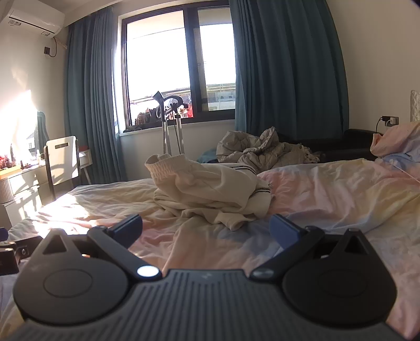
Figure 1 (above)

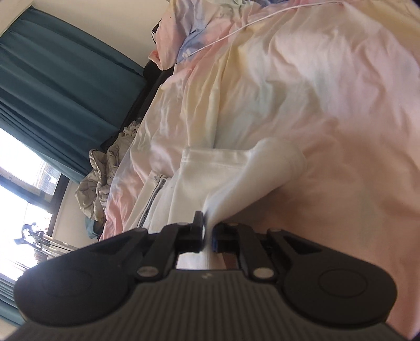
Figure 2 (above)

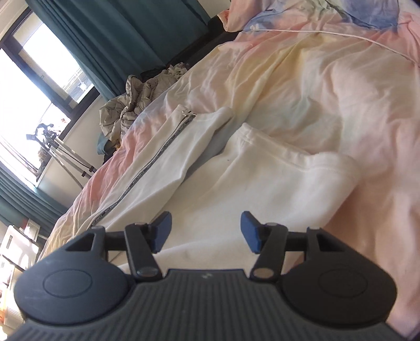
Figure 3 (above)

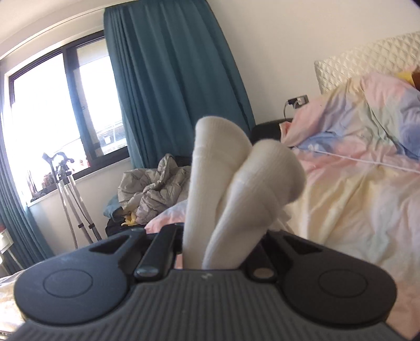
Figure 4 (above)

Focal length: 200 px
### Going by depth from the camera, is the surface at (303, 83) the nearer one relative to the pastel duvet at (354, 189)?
no

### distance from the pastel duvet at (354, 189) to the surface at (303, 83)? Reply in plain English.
Looks like 3.8ft.

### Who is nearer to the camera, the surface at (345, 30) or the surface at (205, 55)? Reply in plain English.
I'd say the surface at (345, 30).

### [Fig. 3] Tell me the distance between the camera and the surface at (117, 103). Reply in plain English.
4.4ft, roughly.

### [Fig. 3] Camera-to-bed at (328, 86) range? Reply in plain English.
About 0.8ft from the camera.

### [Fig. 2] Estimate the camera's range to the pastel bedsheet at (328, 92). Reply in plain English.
Roughly 0.6ft from the viewpoint.

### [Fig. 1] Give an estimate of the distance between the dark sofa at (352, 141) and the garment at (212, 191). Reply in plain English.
They're about 5.7ft apart.

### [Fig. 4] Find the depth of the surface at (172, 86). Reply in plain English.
5.3ft or so.

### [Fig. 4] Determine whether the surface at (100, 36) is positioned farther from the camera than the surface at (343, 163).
yes

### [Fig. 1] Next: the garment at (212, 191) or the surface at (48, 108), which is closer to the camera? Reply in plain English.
Pretty sure it's the garment at (212, 191).

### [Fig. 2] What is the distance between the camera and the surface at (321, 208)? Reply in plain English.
0.5ft from the camera.

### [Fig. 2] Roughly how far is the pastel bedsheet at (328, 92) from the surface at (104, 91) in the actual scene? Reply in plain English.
approx 6.0ft

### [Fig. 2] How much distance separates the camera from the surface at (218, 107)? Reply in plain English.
1.2ft.

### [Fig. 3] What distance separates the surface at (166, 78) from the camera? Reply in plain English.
Its depth is about 3.9ft.

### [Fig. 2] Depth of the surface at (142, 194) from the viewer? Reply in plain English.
Estimated at 1.6ft.

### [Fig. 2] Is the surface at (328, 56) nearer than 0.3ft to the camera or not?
no

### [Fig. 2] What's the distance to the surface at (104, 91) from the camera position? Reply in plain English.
Somewhere near 5.0ft.

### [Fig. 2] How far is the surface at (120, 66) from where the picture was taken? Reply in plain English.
Its depth is about 5.2ft.

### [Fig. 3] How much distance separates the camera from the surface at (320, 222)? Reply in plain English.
0.5ft from the camera.

